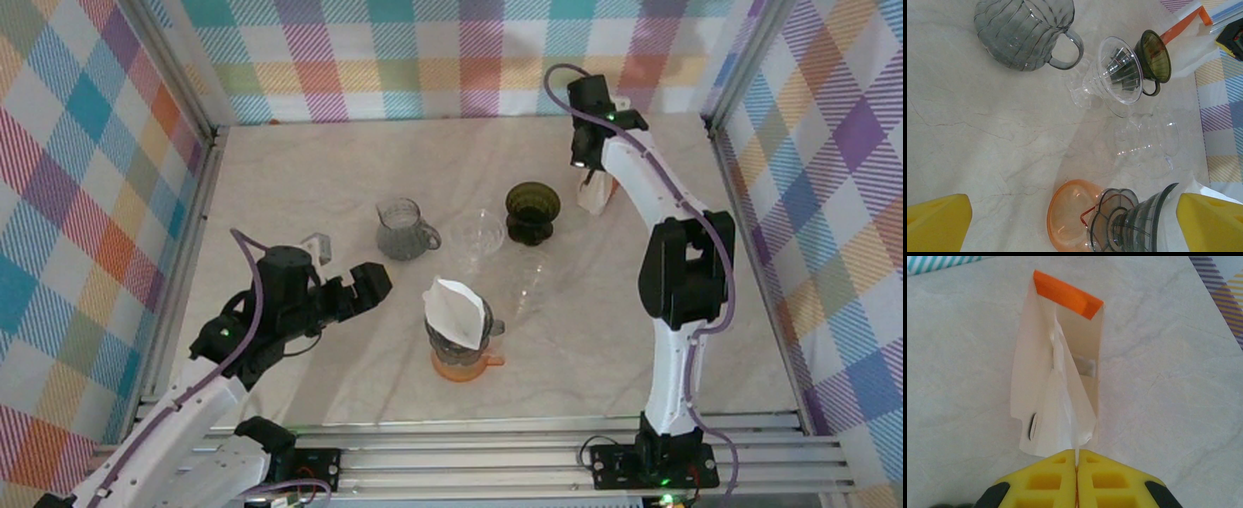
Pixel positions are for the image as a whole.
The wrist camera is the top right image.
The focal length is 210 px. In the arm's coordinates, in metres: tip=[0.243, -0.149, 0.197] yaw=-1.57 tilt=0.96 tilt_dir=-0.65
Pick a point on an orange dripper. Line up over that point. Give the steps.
Orange dripper: at (1070, 209)
Spot straight below the gripper: (966, 192)
Gap right in the picture ≈ 0.144 m
Gap up in the picture ≈ -0.030 m
Picture right, in the arm's axes = (cos(yaw), sin(yaw)) = (cos(-1.57), sin(-1.57)) = (0.001, -1.000)
Picture up, in the arm's axes = (-sin(yaw), cos(yaw)) = (1.000, 0.001)
Move = gap right * picture right + gap up * picture up = 0.144 * (0.001, -1.000) + (-0.030) * (1.000, 0.001) = (-0.030, -0.144) m
Target = tip + move = (0.243, -0.149) + (-0.030, -0.144) = (0.213, -0.293) m
Length of the move = sqrt((-0.030)^2 + (-0.144)^2) = 0.147 m
Lined up before the move (within 0.02 m)? 0.147 >= 0.02, so no
